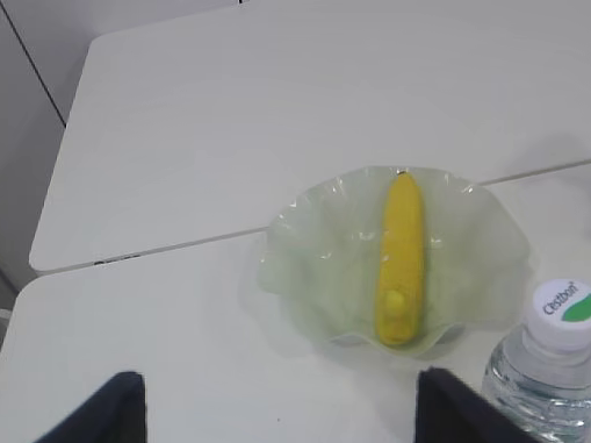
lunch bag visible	No
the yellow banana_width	3.8 cm
